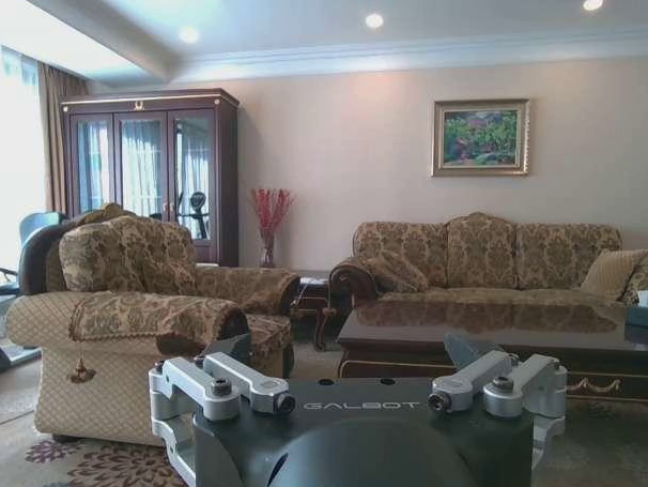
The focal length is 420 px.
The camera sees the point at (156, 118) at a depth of 3.60 m.
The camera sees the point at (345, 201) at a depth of 3.76 m.
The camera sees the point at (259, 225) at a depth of 3.73 m.
